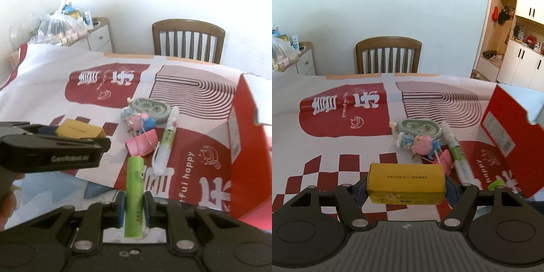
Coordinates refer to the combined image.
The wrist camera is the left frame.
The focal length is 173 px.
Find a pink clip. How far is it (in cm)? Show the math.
Position in the image: (142, 143)
Endpoints: (127, 150), (158, 138)
Span in pixels = sqrt((158 - 127)^2 + (150 - 138)^2) = 33 px
Real span ≈ 5.1 cm
Depth = focal length * real span / span in pixels = 173 * 5.1 / 33 = 26.7 cm
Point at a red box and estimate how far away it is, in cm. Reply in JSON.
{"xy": [252, 145], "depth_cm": 16.7}
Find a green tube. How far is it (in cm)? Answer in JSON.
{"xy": [135, 196], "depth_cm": 12.7}
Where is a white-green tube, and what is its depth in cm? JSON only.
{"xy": [168, 140], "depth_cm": 25.8}
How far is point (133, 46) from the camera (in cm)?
104.2
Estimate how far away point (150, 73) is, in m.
0.39
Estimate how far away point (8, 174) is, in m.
0.12
